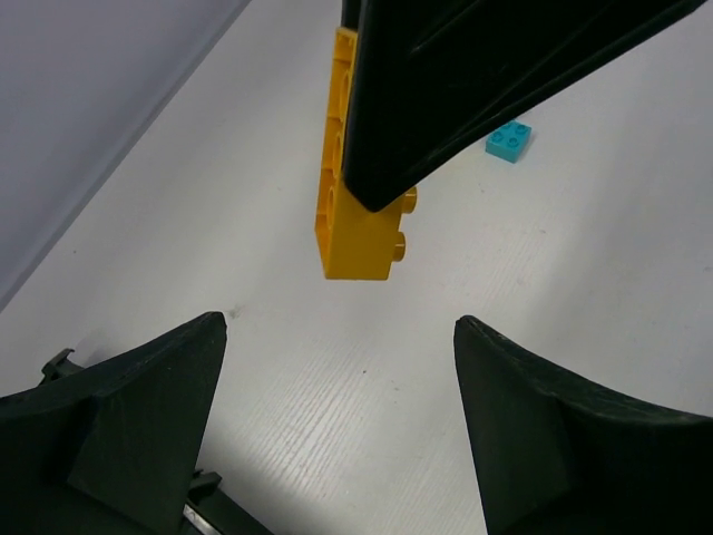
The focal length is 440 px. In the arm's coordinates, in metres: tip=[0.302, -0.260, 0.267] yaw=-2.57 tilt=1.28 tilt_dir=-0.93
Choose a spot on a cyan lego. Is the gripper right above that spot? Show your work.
Cyan lego: at (506, 144)
Spot straight below the gripper: (406, 402)
Gap right in the picture: about 0.107 m
Gap up in the picture: about 0.231 m
Picture right, in the arm's axes = (cos(yaw), sin(yaw)) = (cos(-2.57), sin(-2.57)) = (-0.841, -0.541)
Picture up, in the arm's axes = (-sin(yaw), cos(yaw)) = (0.541, -0.841)
Move = gap right * picture right + gap up * picture up = 0.107 * (-0.841, -0.541) + 0.231 * (0.541, -0.841) = (0.035, -0.252) m
Goal = tip + move = (0.302, -0.260) + (0.035, -0.252) = (0.337, -0.512) m
Distance to move = sqrt(0.035^2 + (-0.252)^2) = 0.254 m
Lined up (within 0.02 m)? 0.254 >= 0.02, so no
